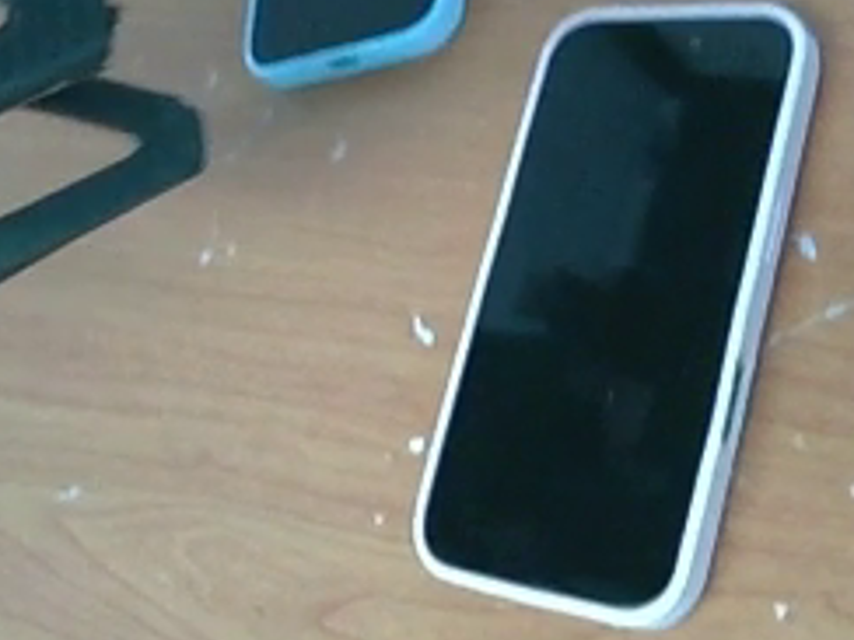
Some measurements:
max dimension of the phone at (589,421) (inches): 5.9
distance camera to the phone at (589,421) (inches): 12.6
